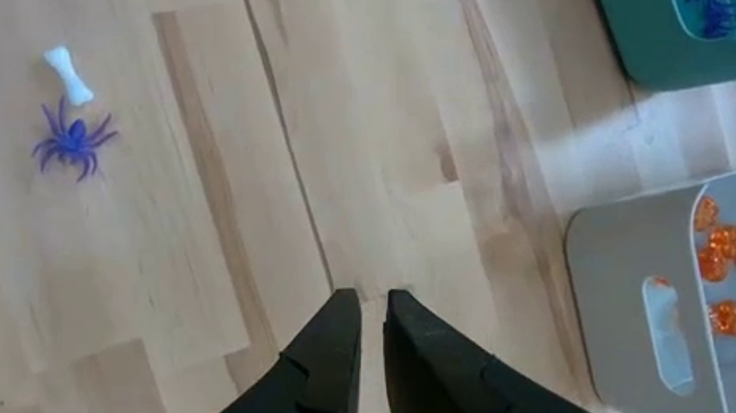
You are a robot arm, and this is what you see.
depth of the purple spider seen at (70, 138)
=> It's about 20.6 cm away.
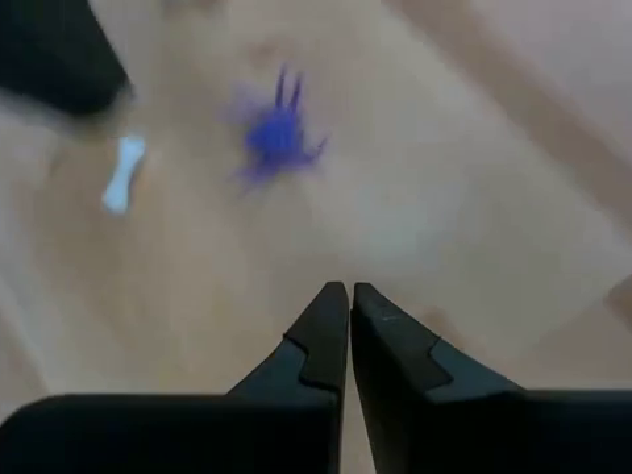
depth of the purple spider seen at (279, 132)
=> It's about 12.5 cm away.
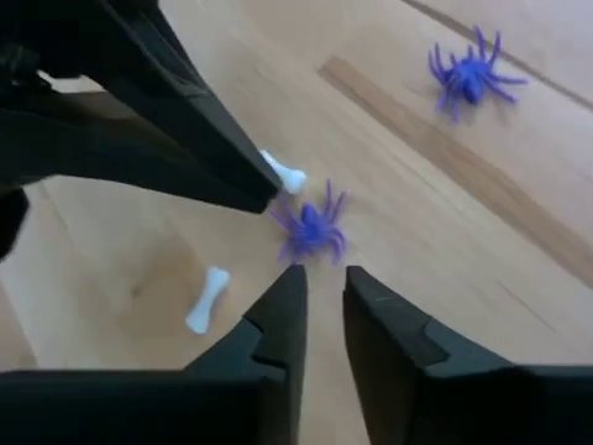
depth of the white bone seen at (205, 300)
=> It's about 15.3 cm away.
